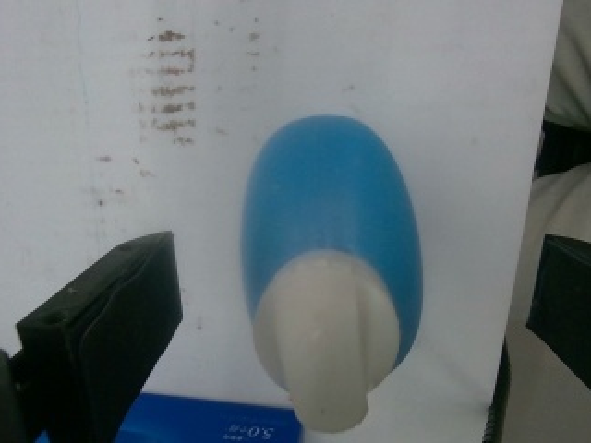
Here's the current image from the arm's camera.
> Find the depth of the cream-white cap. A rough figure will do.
That's 88mm.
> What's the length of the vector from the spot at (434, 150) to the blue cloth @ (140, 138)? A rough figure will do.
There isn't a blue cloth in this view.
